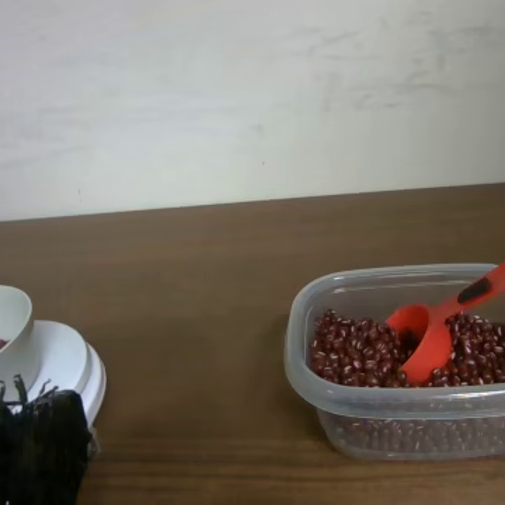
**Question:** Relative to my gripper, is the red scoop at (487, 289) on the left or the right? Use a full sentence.
**Answer:** Compared with the jaws, the red scoop at (487, 289) is off to the right.

**Question:** Tell me how far into the scene the red scoop at (487, 289) sits, measured from the camera. Report lengths in inches. Use a full sentence.
**Answer:** From where the picture was taken, the red scoop at (487, 289) is about 9.8 inches away.

